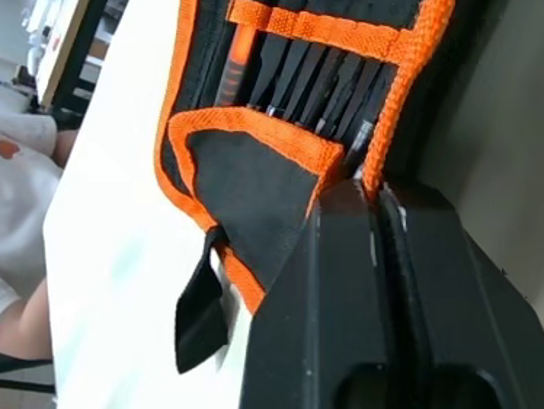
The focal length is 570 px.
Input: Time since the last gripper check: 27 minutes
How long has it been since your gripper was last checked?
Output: It has been 27 minutes since my gripper was last checked.
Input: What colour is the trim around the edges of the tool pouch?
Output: Bright orange
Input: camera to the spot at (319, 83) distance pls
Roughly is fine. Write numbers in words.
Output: fifteen centimetres
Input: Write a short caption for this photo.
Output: A black fabric tool pouch with orange edging holds a row of slim tools on a white surface.
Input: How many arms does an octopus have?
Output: An octopus has eight arms.
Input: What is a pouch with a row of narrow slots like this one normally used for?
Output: Storing and carrying small tools
